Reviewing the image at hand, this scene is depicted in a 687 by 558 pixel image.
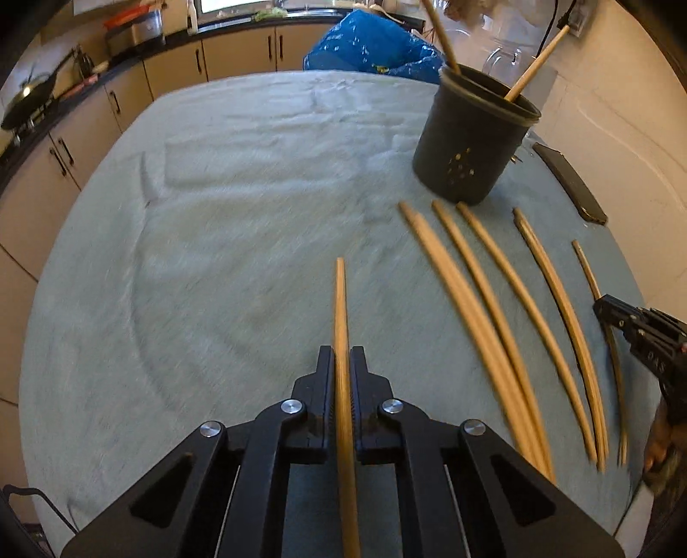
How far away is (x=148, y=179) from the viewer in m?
0.183

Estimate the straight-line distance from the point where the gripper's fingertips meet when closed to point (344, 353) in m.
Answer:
0.007

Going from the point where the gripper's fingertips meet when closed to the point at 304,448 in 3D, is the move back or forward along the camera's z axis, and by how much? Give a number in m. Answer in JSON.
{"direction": "back", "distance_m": 0.068}

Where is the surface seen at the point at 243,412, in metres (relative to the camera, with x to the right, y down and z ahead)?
(-0.048, 0.061, 0.110)

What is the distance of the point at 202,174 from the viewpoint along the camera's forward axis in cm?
18.6

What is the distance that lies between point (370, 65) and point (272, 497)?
800mm

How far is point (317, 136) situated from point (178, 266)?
0.566 feet

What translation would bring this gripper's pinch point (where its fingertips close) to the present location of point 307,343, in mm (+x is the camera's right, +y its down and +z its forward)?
(-17, -6, 0)

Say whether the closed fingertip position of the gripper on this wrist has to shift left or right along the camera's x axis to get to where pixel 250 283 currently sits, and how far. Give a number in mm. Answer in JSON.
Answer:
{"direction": "left", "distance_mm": 52}

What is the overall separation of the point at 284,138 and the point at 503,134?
7.40 inches

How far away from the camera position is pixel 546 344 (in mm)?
140

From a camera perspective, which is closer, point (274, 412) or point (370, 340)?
point (274, 412)

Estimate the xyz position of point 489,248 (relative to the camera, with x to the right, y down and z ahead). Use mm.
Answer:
(109, -28, 172)

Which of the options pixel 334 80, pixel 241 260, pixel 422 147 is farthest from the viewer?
pixel 334 80

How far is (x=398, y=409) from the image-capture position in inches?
2.87

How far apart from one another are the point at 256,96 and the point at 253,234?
0.251 metres

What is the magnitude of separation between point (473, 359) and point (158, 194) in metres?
0.262

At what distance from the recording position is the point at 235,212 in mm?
168

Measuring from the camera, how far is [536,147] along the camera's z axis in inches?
11.51

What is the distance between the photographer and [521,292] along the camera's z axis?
0.505ft

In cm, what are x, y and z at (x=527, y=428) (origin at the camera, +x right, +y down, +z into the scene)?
(10.7, 8.2, 10.7)

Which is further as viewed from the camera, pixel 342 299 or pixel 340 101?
pixel 340 101

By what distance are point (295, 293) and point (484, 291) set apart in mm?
117

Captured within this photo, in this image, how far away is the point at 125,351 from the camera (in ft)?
0.372

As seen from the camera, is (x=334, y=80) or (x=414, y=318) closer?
(x=414, y=318)

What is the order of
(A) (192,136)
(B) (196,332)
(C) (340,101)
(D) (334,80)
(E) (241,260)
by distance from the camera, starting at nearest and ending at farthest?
1. (B) (196,332)
2. (E) (241,260)
3. (A) (192,136)
4. (C) (340,101)
5. (D) (334,80)

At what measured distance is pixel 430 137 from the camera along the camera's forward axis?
171 millimetres
